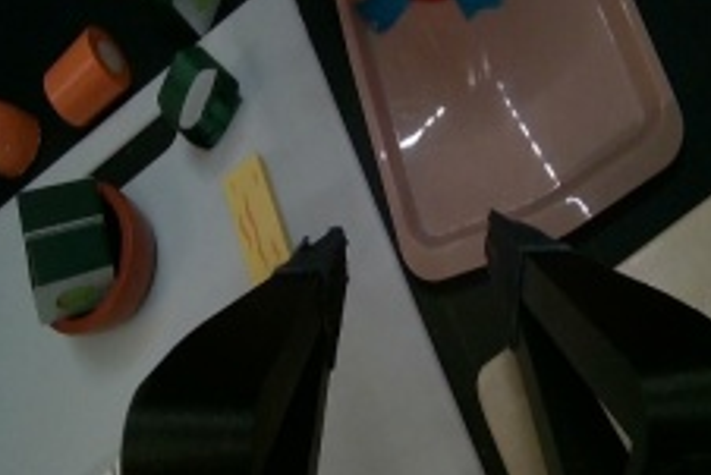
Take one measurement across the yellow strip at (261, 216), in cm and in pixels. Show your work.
Real size ≈ 2.6 cm
Edge pixels: (236, 225), (278, 211)
Apparent size = sqrt((278 - 236)^2 + (225 - 211)^2) = 44 px
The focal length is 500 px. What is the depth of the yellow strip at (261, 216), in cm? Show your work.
Distance = focal length * real size / apparent size = 500 * 2.6 / 44 = 29.5 cm
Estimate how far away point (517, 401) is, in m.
0.141
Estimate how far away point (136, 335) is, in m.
0.297
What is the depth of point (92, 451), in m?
0.286
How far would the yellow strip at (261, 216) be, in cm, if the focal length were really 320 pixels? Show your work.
Distance = focal length * real size / apparent size = 320 * 2.6 / 44 = 18.9 cm
